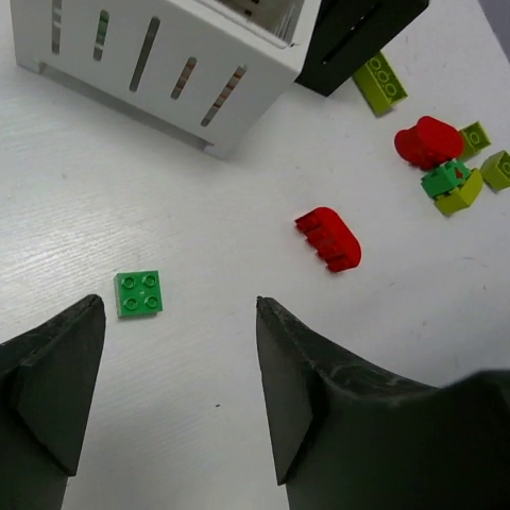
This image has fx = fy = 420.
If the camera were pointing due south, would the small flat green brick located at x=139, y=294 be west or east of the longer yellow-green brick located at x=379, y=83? east
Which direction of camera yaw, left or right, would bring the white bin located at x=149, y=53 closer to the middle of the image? left
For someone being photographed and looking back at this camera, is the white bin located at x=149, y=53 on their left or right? right
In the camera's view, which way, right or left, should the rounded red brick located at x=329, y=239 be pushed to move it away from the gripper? right
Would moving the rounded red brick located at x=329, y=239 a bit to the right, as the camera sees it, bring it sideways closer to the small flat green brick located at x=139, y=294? no
